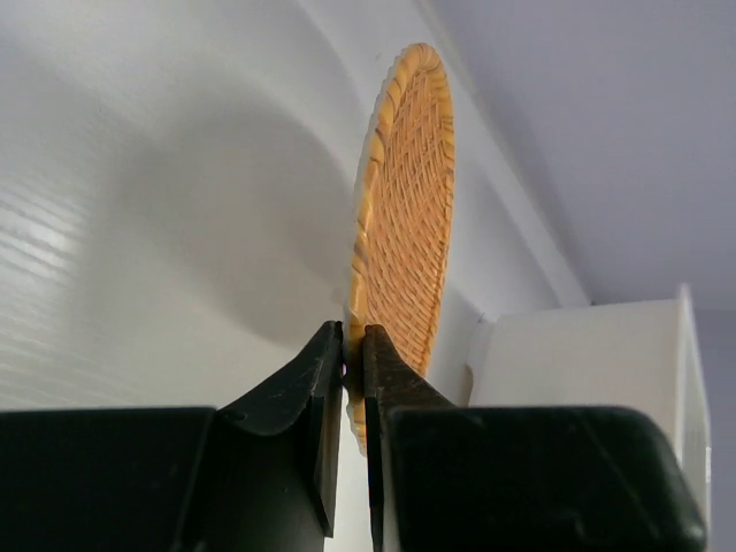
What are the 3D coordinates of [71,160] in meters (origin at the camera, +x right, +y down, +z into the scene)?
(-0.107, -0.044, 0.160)

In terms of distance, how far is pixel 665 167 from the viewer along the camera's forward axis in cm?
48.6

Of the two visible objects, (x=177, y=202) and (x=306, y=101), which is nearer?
(x=177, y=202)

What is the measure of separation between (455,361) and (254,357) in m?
0.214

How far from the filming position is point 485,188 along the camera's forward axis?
1.481ft

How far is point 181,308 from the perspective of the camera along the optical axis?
7.54 inches

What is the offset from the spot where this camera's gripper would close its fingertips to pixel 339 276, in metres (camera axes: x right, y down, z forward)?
(-0.014, -0.020, 0.132)

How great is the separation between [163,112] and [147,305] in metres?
0.080

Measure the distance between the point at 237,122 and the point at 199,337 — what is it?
105 millimetres

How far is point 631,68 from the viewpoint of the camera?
393 mm

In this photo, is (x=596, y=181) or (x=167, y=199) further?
(x=596, y=181)

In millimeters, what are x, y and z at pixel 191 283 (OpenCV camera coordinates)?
(-78, 0, 195)

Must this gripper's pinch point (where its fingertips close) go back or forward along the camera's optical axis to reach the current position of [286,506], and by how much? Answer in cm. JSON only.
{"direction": "back", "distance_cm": 9.1}

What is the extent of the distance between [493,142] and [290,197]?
0.302m

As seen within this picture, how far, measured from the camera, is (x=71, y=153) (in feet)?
0.524

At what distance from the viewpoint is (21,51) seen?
14.9 cm

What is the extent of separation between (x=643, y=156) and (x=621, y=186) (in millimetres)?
55

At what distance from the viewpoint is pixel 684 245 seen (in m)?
0.600

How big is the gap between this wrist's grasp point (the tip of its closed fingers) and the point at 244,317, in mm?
95

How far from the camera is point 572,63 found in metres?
0.404

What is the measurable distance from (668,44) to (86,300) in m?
0.452

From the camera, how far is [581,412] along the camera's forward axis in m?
0.034

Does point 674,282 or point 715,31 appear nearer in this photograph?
point 715,31

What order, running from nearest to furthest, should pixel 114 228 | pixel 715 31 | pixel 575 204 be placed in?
pixel 114 228 < pixel 715 31 < pixel 575 204

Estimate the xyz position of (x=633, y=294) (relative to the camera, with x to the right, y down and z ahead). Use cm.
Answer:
(44.2, 2.1, 75.3)

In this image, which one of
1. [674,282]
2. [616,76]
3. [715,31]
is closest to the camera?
[715,31]

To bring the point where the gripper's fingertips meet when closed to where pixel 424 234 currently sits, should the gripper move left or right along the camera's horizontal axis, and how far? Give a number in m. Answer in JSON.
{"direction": "right", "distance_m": 0.030}
